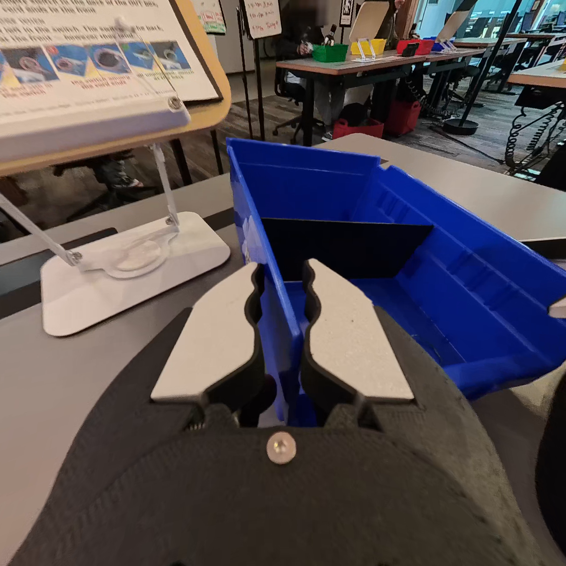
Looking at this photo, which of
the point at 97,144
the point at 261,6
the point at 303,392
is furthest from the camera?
the point at 261,6

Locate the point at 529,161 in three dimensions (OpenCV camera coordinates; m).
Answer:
(2.235, -1.103, 2.150)

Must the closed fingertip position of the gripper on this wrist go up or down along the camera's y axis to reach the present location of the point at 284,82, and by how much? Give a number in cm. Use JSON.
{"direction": "up", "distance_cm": 208.8}

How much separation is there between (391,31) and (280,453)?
368.2 centimetres

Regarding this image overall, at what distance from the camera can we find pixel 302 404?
0.412 ft

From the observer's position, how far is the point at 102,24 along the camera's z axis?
21.5 centimetres

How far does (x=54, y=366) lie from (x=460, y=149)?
3537 millimetres

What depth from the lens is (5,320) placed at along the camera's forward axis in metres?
0.275

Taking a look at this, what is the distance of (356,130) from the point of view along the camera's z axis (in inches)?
90.01

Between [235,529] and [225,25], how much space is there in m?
1.641

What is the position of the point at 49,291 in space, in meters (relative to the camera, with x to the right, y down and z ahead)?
(-0.293, 0.010, 0.298)

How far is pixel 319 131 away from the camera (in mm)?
3028

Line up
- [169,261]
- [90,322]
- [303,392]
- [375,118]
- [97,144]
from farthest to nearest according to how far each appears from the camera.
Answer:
[375,118], [169,261], [90,322], [97,144], [303,392]

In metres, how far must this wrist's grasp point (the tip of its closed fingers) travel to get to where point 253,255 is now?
0.036

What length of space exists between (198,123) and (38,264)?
0.310 meters

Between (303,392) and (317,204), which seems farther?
(317,204)

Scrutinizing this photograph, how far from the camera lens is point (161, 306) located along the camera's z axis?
284 mm

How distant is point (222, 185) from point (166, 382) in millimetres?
495

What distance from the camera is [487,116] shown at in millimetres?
3376

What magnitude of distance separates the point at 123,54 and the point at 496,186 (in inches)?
24.14

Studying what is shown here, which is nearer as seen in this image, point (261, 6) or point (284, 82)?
point (261, 6)

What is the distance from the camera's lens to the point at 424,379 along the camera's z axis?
6.6cm

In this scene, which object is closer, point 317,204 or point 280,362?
point 280,362

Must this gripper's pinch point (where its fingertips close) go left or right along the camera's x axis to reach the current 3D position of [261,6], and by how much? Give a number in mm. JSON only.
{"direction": "left", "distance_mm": 105}

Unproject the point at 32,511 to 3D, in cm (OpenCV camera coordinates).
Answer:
(-17.3, 15.8, 16.4)

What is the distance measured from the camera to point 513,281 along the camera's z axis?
0.190m

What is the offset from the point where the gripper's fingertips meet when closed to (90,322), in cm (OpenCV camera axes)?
(-21.5, 5.5, 12.2)
